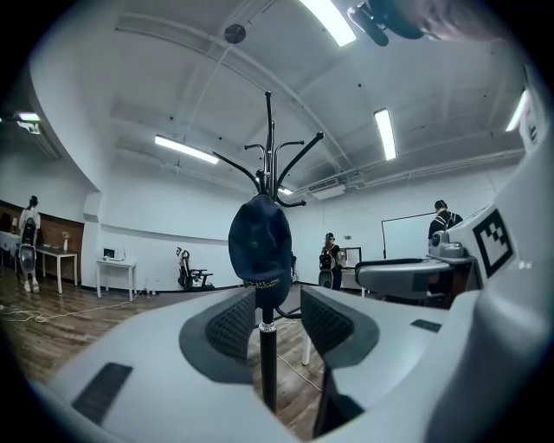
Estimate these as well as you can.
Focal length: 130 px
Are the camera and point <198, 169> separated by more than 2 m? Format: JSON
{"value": true}
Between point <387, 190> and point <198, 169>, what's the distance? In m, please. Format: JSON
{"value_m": 4.77}
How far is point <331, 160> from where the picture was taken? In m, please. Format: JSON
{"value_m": 2.74}
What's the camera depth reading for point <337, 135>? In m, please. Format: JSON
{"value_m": 2.23}
